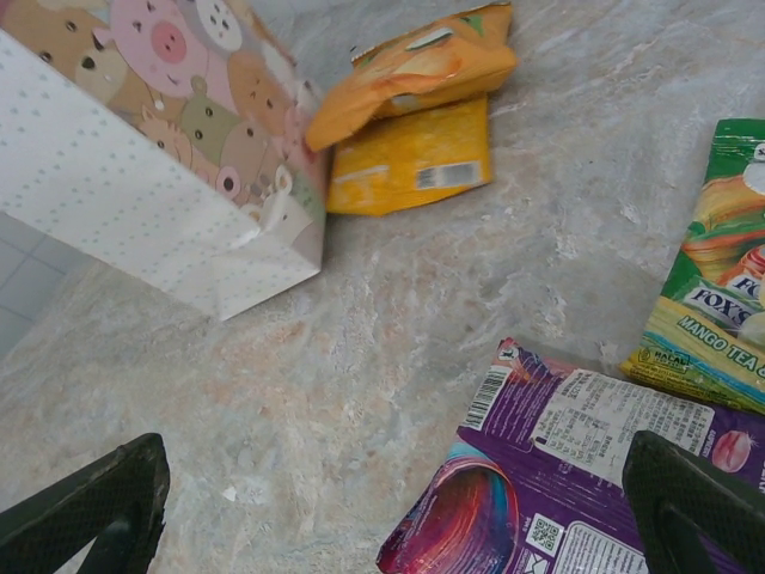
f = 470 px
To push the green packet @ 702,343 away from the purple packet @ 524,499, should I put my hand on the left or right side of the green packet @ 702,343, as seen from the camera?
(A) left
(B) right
A
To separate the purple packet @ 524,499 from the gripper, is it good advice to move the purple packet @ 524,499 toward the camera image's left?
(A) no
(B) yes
A
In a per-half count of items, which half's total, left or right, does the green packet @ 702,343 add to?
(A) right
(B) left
A
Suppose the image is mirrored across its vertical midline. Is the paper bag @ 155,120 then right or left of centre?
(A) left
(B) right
B
